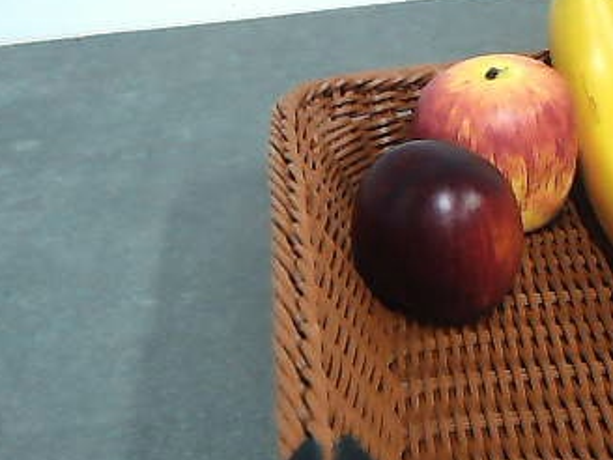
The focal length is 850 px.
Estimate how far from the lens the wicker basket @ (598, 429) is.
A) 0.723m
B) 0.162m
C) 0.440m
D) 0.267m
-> D
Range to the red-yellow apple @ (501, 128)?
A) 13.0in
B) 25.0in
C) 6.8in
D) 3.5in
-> A
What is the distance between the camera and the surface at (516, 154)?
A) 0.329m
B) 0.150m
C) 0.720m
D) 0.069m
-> A
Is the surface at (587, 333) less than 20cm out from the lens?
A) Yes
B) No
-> B
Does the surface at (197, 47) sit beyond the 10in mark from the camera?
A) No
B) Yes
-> B
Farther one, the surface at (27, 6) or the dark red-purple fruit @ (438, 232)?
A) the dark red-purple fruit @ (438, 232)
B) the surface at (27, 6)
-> B
